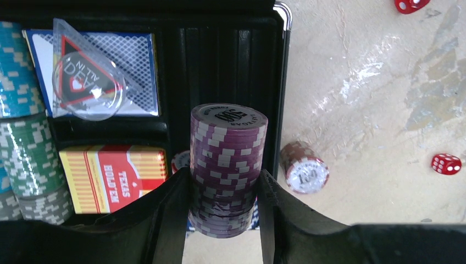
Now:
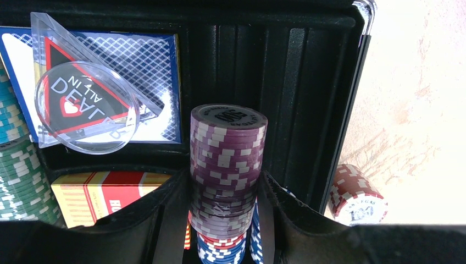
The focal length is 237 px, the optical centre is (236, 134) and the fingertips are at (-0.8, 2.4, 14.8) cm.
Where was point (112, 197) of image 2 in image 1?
[106, 163]
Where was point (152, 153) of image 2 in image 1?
[137, 124]
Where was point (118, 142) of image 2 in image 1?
[110, 111]
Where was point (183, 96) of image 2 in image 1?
[160, 79]
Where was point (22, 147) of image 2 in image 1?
[40, 120]
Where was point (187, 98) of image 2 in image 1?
[162, 81]
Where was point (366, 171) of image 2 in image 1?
[316, 147]
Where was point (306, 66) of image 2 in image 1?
[253, 57]
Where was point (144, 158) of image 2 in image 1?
[131, 129]
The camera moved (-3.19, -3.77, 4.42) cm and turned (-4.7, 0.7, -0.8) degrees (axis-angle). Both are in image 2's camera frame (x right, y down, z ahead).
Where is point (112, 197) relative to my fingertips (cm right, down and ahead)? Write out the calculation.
In image 1: (106, 163)
Lens distortion: small
With the camera's turn undone = (106, 163) rotated by (4.7, -0.7, 0.8) degrees = (103, 142)
Parallax in y = 142 - 197 = -55 px
Pixels from centre = 142 - 134 = 8 px
Depth = (focal length × move down - pixels from centre × move ahead) / parallax = (237 × (-3.77) - 8 × 4.42) / (-55) = (-893.49 - 35.36) / (-55) = -928.85 / (-55) = 16.9 cm
Right of the camera = (x - centre x) × depth / focal length = (112 - 236) × 16.9 / 237 = -8.8 cm
Down from the camera = (y - centre y) × depth / focal length = (197 - 134) × 16.9 / 237 = 4.5 cm
Offset = (right, down, depth) - fingertips = (-8.8, 4.5, 16.9) - (-0.8, 2.4, 14.8) = (-8.0, 2.1, 2.1) cm
Between the fingers? no
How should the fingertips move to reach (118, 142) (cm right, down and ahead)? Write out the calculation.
In image 1: (110, 111)
Lens distortion: small
With the camera's turn undone = (110, 111) rotated by (4.7, -0.7, 0.8) degrees = (105, 89)
Parallax in y = 89 - 142 = -53 px
Pixels from centre = 89 - 134 = -45 px
Depth = (focal length × move down - pixels from centre × move ahead) / parallax = (237 × (-3.77) - (-45) × 4.42) / (-53) = (-893.49 - (-198.9)) / (-53) = -694.59 / (-53) = 13.1 cm
Right of the camera = (x - centre x) × depth / focal length = (118 - 236) × 13.1 / 237 = -6.5 cm
Down from the camera = (y - centre y) × depth / focal length = (142 - 134) × 13.1 / 237 = 0.4 cm
Offset = (right, down, depth) - fingertips = (-6.5, 0.4, 13.1) - (-0.8, 2.4, 14.8) = (-5.7, -2.0, -1.7) cm
Between the fingers? no
